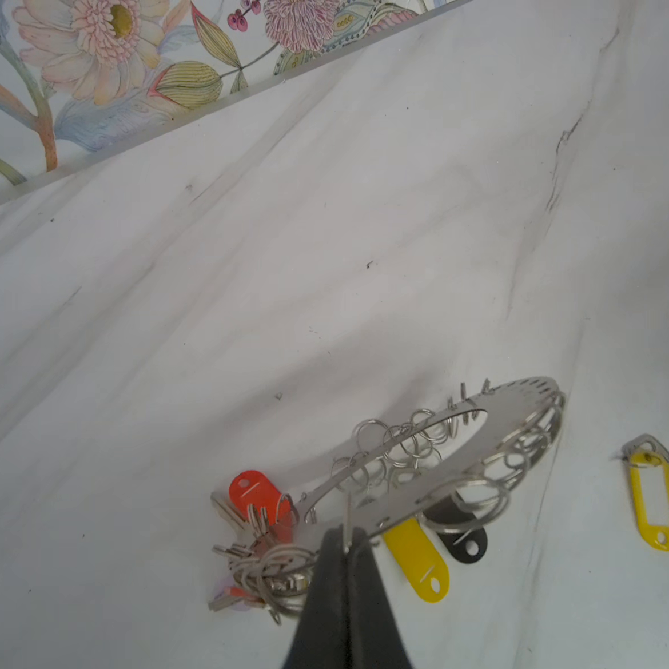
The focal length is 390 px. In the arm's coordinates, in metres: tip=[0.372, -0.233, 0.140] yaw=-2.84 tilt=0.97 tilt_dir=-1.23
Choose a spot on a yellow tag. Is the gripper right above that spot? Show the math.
Yellow tag: pixel (418, 561)
Where the gripper would land: (353, 558)
Error right in the image ≈ 0.033 m
Error up in the image ≈ -0.001 m
Image right, in the arm's axes = (cos(yaw), sin(yaw)) = (cos(-2.84), sin(-2.84)) = (-0.955, -0.297)
Image up, in the arm's axes = (-sin(yaw), cos(yaw)) = (0.297, -0.955)
Move = error right · image right + error up · image up = 0.033 · (-0.955, -0.297) + (-0.001) · (0.297, -0.955) = (-0.032, -0.009) m
Goal = tip + move = (0.372, -0.233) + (-0.032, -0.009) = (0.340, -0.242) m
Length of the move = √((-0.032)² + (-0.009)²) = 0.033 m
Lined up (within 0.02 m)? 0.033 ≥ 0.02, so no
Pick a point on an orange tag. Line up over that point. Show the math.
Orange tag: pixel (255, 490)
Where the gripper would land: (353, 558)
Error right in the image ≈ -0.057 m
Error up in the image ≈ 0.032 m
Image right, in the arm's axes = (cos(yaw), sin(yaw)) = (cos(-2.84), sin(-2.84)) = (-0.955, -0.297)
Image up, in the arm's axes = (-sin(yaw), cos(yaw)) = (0.297, -0.955)
Move = error right · image right + error up · image up = -0.057 · (-0.955, -0.297) + 0.032 · (0.297, -0.955) = (0.064, -0.014) m
Goal = tip + move = (0.372, -0.233) + (0.064, -0.014) = (0.436, -0.247) m
Length of the move = √(0.064² + (-0.014)²) = 0.066 m
Already lined up (within 0.02 m)? 0.066 ≥ 0.02, so no
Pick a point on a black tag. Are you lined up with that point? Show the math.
Black tag: pixel (462, 544)
Where the gripper would land: (353, 558)
Error right in the image ≈ 0.058 m
Error up in the image ≈ 0.006 m
Image right, in the arm's axes = (cos(yaw), sin(yaw)) = (cos(-2.84), sin(-2.84)) = (-0.955, -0.297)
Image up, in the arm's axes = (-sin(yaw), cos(yaw)) = (0.297, -0.955)
Move = error right · image right + error up · image up = 0.058 · (-0.955, -0.297) + 0.006 · (0.297, -0.955) = (-0.054, -0.023) m
Goal = tip + move = (0.372, -0.233) + (-0.054, -0.023) = (0.318, -0.256) m
Length of the move = √((-0.054)² + (-0.023)²) = 0.059 m
Lined up (within 0.02 m)? 0.059 ≥ 0.02, so no
